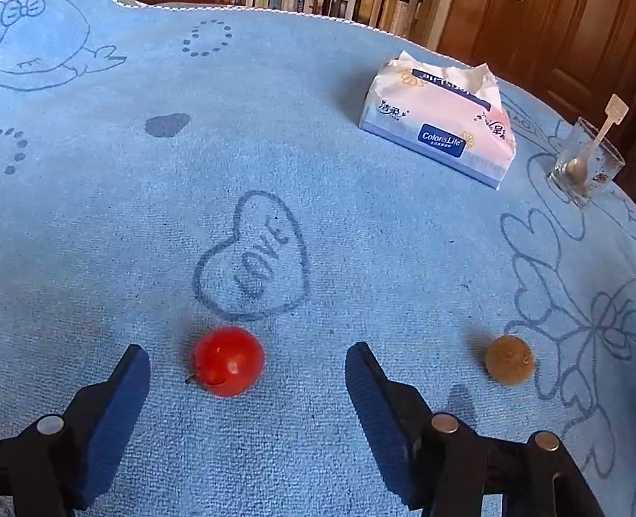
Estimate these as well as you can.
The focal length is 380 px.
[request] At which pixel can you see a brown round fruit, and how far away, in cm? If something is missing from the image, reply none.
[reply] (x=508, y=360), 16.5 cm
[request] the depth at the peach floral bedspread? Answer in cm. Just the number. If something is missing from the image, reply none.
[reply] none
[request] Where in the image do you see a small red fruit, and how far from the camera (in cm)? If something is missing from the image, reply none.
[reply] (x=228, y=361), 12.8 cm
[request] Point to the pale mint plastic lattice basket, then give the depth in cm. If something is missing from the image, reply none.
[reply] none
[request] what depth is the tissue pack at
Answer in cm. Just the number. If something is missing from the image, reply none.
[reply] 26.3
